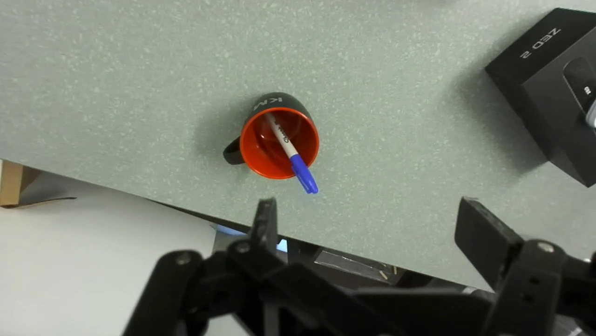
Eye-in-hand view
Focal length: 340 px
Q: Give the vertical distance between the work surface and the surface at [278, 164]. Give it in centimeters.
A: 5.8 centimeters
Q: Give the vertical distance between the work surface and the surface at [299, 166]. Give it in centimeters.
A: 9.4 centimeters
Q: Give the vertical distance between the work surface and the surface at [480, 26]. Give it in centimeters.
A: 0.0 centimeters
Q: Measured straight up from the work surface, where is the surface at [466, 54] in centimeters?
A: 0.0 centimeters
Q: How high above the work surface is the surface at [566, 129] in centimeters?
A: 7.7 centimeters
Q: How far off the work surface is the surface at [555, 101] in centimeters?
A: 7.7 centimeters
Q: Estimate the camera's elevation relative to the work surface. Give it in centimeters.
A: 43.1 centimeters
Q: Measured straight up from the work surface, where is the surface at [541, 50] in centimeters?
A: 4.9 centimeters
